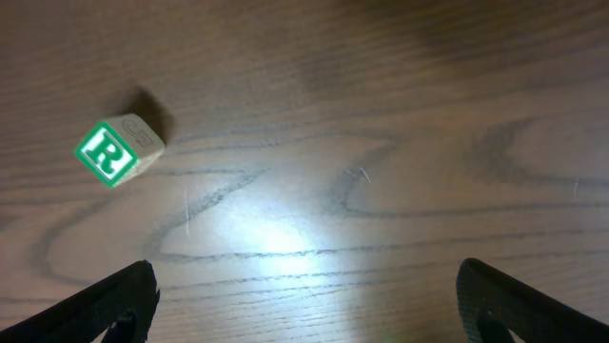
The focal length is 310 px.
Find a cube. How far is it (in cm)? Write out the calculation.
Pixel: (121, 147)
Endpoints: (94, 174), (145, 123)
Apparent size = √((145 - 94)² + (174 - 123)²) = 72 px
Actual size ≈ 4.1 cm
Depth = focal length × actual size / apparent size = 310 × 4.1 / 72 = 17.7 cm
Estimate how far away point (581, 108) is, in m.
0.17
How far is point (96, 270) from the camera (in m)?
0.23
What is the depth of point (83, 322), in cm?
6.6
